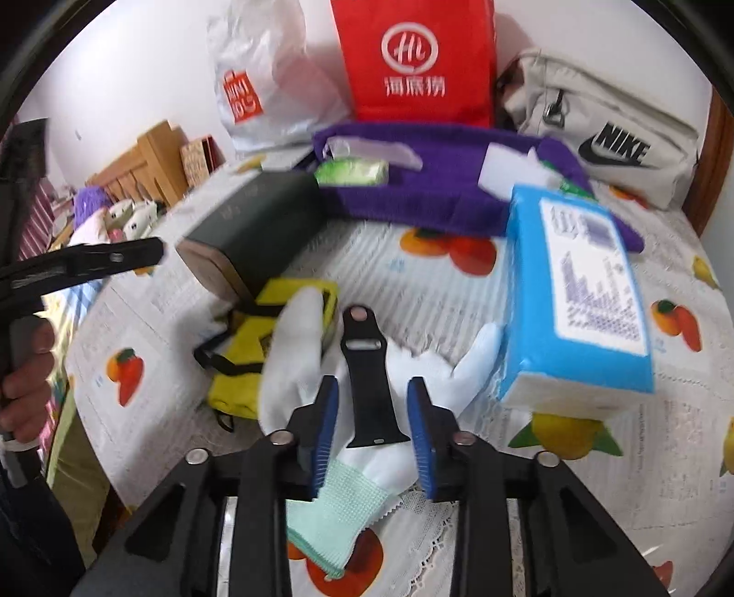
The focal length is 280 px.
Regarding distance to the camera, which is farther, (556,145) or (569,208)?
(556,145)

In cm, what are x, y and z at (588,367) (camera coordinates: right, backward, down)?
(10.0, -10.1, 2.5)

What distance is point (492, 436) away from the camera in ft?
0.464

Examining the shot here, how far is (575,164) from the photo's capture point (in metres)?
0.241

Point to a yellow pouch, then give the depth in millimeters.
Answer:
[243, 354], 177 millimeters

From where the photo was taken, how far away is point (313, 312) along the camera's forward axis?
15.9 cm

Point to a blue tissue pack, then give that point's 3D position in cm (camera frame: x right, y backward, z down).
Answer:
(578, 294), at (10.9, -12.1, -0.9)

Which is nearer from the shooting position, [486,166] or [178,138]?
[486,166]

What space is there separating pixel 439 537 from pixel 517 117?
498 millimetres

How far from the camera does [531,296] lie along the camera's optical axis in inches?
4.99

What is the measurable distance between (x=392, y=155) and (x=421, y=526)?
1.177ft

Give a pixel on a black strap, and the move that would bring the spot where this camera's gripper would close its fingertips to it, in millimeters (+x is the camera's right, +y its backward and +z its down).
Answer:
(367,381), offset (-4, -25, 2)

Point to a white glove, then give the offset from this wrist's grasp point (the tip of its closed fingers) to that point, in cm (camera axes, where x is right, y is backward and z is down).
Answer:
(293, 363), offset (-4.3, -1.4, -1.0)

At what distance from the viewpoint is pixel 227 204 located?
8.55 inches

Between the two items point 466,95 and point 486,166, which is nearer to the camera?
point 486,166

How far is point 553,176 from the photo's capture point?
19.5 centimetres

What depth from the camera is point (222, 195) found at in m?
0.370

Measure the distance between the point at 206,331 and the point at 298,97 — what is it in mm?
385

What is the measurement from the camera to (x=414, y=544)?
11.2cm

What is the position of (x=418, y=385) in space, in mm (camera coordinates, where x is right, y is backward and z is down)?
(18, -111, 29)

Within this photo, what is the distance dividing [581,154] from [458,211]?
0.266 m
